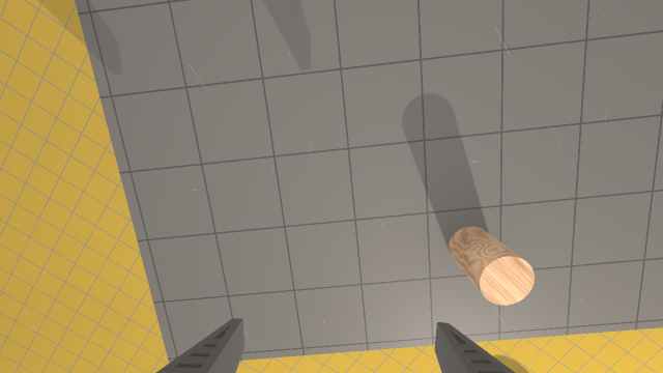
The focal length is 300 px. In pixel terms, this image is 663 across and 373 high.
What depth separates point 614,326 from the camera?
190 millimetres

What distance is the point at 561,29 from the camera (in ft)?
0.51

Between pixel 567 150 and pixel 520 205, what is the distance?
39 millimetres

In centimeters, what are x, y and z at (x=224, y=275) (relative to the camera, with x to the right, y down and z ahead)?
(-6.8, 5.6, 18.8)

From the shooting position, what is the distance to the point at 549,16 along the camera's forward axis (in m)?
0.15

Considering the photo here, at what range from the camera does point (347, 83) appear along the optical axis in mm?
162

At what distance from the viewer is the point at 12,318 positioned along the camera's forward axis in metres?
0.20

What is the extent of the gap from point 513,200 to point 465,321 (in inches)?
3.27

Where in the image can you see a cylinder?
(491, 265)

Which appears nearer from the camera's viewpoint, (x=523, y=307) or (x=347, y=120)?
(x=347, y=120)

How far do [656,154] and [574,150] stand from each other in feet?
0.15

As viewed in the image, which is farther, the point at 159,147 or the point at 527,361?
the point at 527,361

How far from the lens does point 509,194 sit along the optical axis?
0.569 ft

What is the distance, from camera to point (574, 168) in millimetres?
170

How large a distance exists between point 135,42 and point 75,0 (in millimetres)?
36

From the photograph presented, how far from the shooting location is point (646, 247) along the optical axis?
17.9cm

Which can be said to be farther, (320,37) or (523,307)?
(523,307)

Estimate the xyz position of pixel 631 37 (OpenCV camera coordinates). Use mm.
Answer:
(155, -77, 155)
